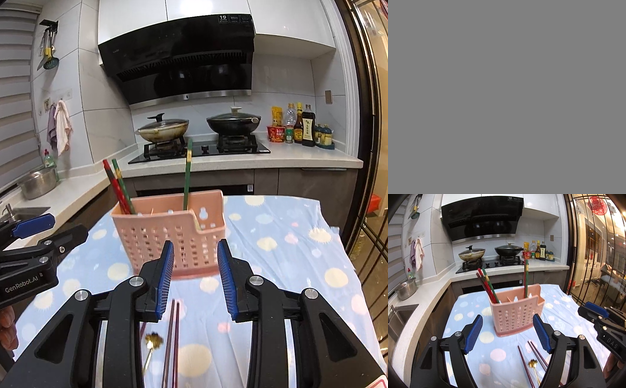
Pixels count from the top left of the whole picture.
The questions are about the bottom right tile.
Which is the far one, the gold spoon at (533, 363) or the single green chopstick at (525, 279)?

The single green chopstick.

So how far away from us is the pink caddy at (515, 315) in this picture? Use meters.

0.263 m.

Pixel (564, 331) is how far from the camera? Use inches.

11.1 in.

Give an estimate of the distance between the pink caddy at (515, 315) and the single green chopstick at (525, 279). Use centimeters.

11.9 cm.

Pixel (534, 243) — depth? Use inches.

47.0 in.

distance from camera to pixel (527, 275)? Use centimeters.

29.3 cm.

